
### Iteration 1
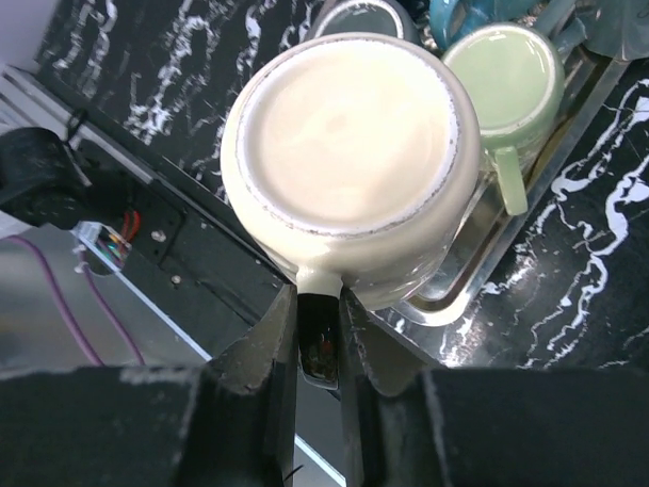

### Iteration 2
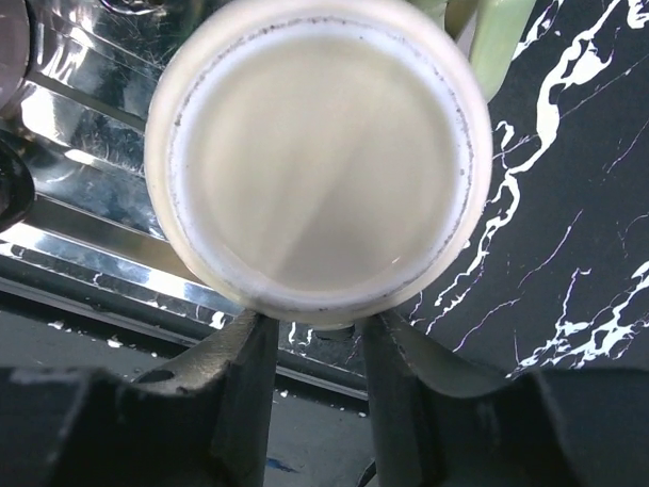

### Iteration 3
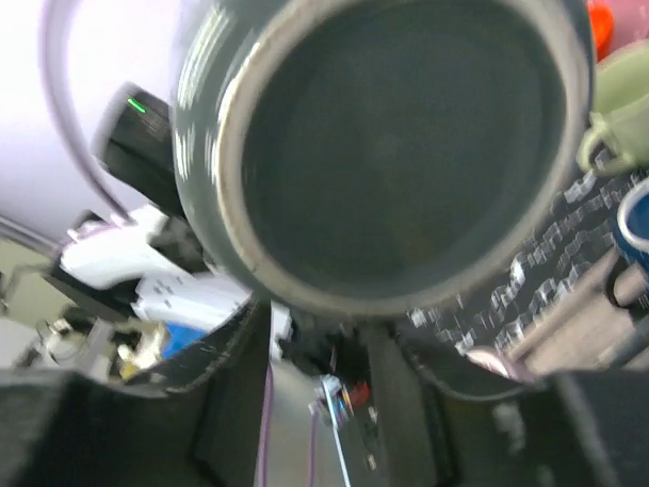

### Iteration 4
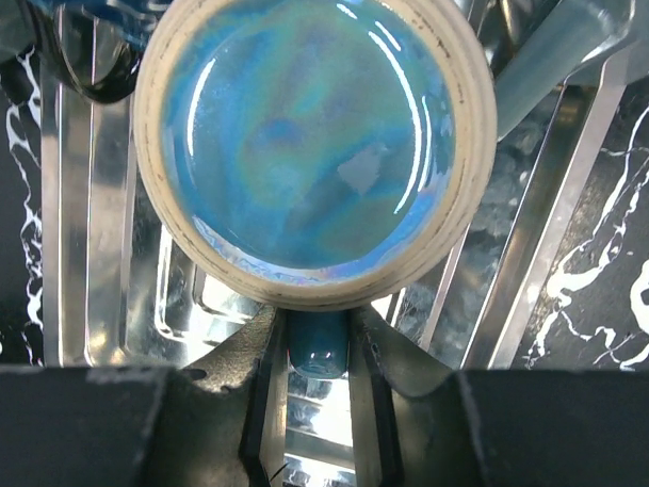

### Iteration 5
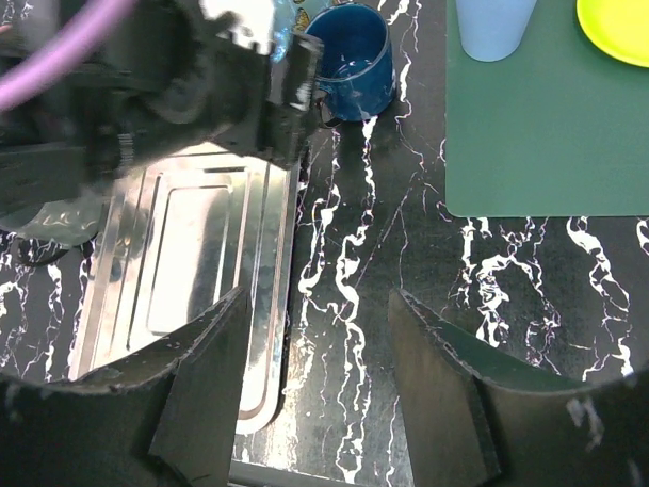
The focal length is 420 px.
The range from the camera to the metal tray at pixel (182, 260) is 19 inches.
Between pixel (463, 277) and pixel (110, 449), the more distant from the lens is pixel (463, 277).
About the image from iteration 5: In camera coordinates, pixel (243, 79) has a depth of 11 inches.
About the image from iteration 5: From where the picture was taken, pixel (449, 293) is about 16 inches away.
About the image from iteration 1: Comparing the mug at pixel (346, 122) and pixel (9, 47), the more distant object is pixel (9, 47).
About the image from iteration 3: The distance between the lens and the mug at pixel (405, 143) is 3 inches.
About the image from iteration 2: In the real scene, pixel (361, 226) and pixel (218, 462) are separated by 2 inches, point to point.
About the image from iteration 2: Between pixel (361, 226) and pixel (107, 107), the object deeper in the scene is pixel (107, 107).
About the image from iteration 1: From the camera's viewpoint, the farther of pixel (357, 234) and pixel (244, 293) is pixel (244, 293).
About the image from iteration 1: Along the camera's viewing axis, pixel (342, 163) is 5 inches out.
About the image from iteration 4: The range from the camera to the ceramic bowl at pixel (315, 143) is 4 inches.
